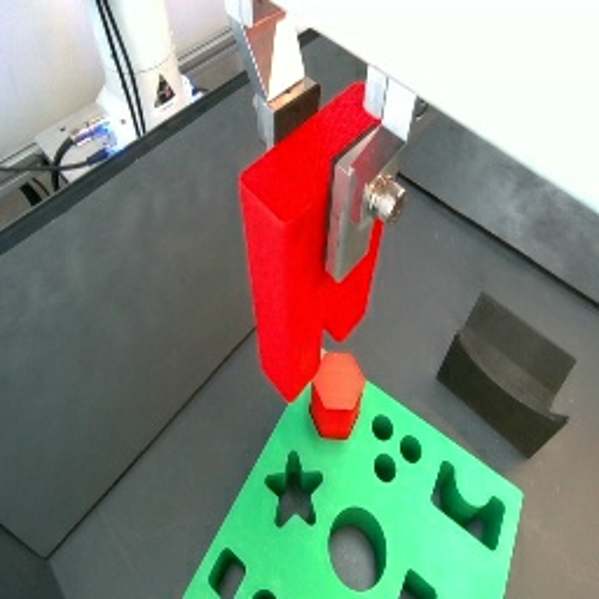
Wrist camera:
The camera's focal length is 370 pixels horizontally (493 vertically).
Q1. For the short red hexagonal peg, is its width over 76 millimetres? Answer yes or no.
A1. No.

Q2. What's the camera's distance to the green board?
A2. It's roughly 337 millimetres from the lens.

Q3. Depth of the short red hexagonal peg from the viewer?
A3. Approximately 347 millimetres.

